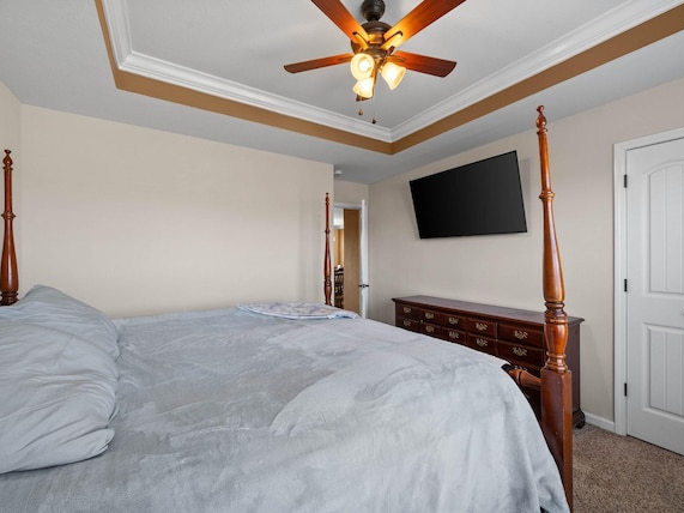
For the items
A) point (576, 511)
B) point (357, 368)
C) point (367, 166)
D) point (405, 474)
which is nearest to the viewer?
point (405, 474)

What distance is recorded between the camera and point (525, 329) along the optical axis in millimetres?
2609

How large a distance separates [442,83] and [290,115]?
4.46ft

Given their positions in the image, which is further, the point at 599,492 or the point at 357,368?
the point at 599,492

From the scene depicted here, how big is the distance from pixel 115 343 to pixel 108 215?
1734mm

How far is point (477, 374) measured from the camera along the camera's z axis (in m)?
1.25

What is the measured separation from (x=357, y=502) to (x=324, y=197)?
11.7 ft

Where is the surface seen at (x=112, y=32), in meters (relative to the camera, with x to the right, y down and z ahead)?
(-1.37, -1.33, 1.96)

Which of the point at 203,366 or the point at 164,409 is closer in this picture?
the point at 164,409

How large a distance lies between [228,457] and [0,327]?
887 millimetres

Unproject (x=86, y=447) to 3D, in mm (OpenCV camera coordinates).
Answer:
(-584, 438, 753)

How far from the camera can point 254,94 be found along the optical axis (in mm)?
2800

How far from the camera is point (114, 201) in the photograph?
2885 millimetres

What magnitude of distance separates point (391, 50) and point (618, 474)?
9.35ft

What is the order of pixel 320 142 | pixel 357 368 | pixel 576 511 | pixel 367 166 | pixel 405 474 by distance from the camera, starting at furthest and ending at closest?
pixel 367 166 → pixel 320 142 → pixel 576 511 → pixel 357 368 → pixel 405 474

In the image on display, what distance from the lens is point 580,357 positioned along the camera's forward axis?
2666 millimetres

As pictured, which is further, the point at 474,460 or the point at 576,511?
the point at 576,511

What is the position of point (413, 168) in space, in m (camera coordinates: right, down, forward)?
(0.94, -1.15, 4.26)

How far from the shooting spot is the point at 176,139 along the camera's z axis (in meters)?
3.16

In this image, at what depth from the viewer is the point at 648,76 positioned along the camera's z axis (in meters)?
2.13

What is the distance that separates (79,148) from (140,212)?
2.20ft

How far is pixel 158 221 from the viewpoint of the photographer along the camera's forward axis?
3.08 m

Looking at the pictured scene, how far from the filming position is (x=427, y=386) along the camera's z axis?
1.14 metres
